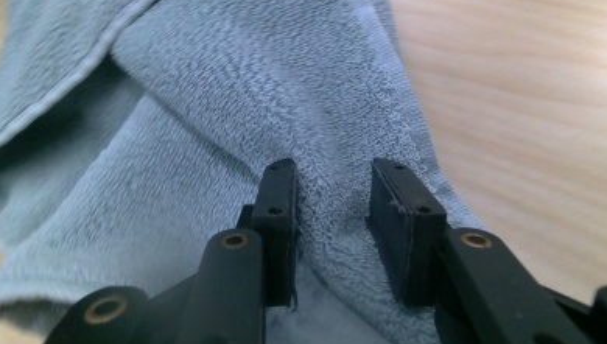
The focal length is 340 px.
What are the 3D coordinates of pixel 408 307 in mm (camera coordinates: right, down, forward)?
(25, 32, 80)

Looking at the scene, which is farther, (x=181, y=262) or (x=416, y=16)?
(x=416, y=16)

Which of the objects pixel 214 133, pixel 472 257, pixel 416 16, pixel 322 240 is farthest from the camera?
pixel 416 16

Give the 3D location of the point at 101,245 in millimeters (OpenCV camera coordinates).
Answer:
(-71, 26, 119)

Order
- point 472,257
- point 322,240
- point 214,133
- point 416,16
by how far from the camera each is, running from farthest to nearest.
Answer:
point 416,16
point 214,133
point 322,240
point 472,257

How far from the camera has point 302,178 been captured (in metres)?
0.11

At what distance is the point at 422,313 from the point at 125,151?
123 mm

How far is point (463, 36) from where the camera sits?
0.519 feet

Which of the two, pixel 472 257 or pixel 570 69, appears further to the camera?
pixel 570 69

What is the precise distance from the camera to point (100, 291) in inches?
2.46

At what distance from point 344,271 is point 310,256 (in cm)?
1.1

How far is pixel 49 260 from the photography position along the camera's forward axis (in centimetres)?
11.6

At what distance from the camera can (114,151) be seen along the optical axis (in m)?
0.14

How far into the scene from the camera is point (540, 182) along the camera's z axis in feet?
0.39

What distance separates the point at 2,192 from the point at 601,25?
0.29m

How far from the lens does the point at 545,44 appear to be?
14.6 centimetres

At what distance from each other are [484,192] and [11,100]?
0.700 feet

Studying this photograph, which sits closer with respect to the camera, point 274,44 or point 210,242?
point 210,242

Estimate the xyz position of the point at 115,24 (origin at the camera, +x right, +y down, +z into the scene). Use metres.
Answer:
(-0.085, -0.067, 0.151)

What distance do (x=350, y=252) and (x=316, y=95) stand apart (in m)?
0.07

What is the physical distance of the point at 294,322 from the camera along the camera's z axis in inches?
3.72

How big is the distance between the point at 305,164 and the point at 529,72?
0.11 meters

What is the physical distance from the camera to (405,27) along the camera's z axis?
0.553 feet
